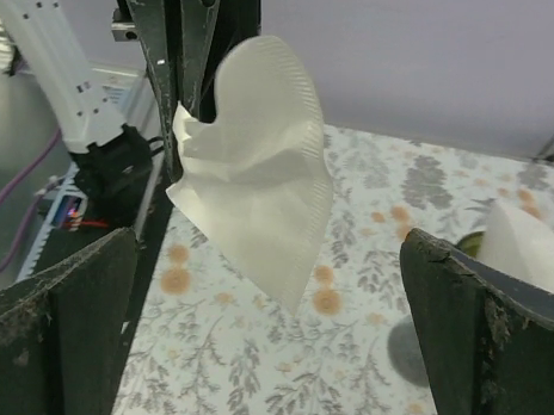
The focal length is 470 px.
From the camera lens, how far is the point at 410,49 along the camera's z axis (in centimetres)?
77.6

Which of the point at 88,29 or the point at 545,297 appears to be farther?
the point at 88,29

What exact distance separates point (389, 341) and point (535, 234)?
0.788ft

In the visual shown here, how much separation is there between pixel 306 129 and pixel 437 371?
3.01 inches

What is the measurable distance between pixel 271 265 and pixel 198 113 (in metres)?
0.076

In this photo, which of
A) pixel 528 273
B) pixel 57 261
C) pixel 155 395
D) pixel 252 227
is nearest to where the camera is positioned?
pixel 252 227

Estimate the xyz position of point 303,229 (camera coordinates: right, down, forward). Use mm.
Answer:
(9, 8, 163)

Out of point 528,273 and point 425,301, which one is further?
point 528,273

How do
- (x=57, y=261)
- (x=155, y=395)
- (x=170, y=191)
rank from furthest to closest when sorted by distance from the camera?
(x=57, y=261) > (x=155, y=395) > (x=170, y=191)

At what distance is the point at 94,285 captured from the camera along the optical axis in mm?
115

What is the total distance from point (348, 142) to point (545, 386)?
0.768m

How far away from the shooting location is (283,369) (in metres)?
0.570

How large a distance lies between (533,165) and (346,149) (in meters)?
0.360

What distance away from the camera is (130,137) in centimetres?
55.7

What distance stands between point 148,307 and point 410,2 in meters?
0.588

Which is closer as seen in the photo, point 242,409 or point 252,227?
point 252,227

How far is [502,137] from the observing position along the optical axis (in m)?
0.915

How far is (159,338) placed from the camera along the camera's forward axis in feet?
1.866

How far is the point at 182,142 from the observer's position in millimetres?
198

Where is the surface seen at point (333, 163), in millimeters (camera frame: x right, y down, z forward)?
(95, -74, 788)

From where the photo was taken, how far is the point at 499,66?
78.9cm

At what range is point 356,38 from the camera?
76.7 cm

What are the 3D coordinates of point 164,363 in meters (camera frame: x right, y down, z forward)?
(-0.132, 0.181, 0.552)
